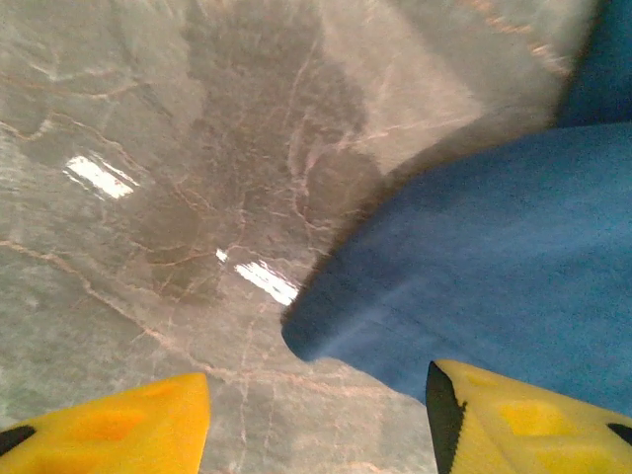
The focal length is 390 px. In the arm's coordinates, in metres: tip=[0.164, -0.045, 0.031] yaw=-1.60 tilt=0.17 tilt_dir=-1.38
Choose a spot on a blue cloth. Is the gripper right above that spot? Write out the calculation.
Blue cloth: pixel (495, 266)
Spot straight below the gripper: (302, 321)
Error right in the picture ≈ 0.057 m
Error up in the picture ≈ 0.016 m
Picture right, in the arm's axes = (cos(yaw), sin(yaw)) = (cos(-1.60), sin(-1.60)) = (-0.029, -1.000)
Picture up, in the arm's axes = (-sin(yaw), cos(yaw)) = (1.000, -0.029)
Move = error right · picture right + error up · picture up = 0.057 · (-0.029, -1.000) + 0.016 · (1.000, -0.029) = (0.014, -0.057) m
New position = tip + move = (0.164, -0.045) + (0.014, -0.057) = (0.178, -0.102) m
Length of the move = √(0.014² + (-0.057)²) = 0.059 m
Lined up (within 0.02 m)? 0.059 ≥ 0.02, so no
